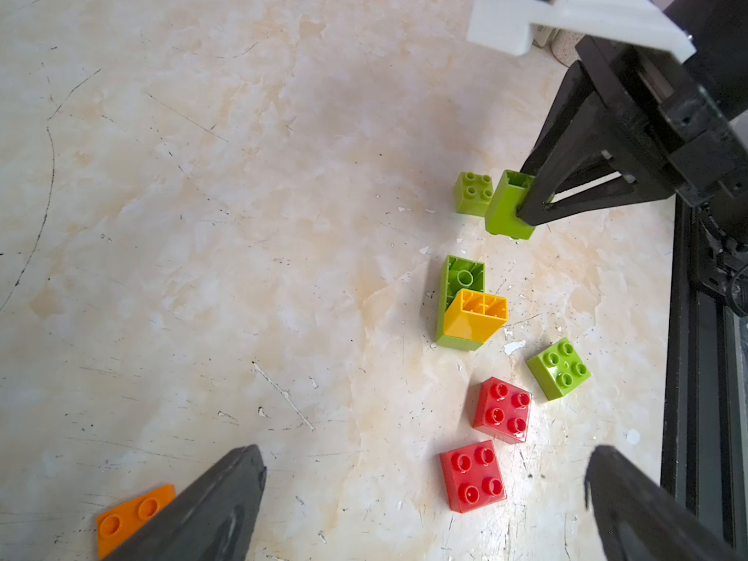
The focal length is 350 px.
How far up or down in the gripper frame must the TCP shift to be aligned with the orange brick at [125, 519] in centimeters?
9.9 cm down
Relative to the gripper, how far over to the left or right is the orange brick at [125, 519] in centimeters?
14.8 cm left
What is the fingertip distance to the green brick at [559, 372] in centimeters?
19.8 cm
In this picture, how far from the camera is the orange brick at [125, 519] in centimeters?
17.8 cm
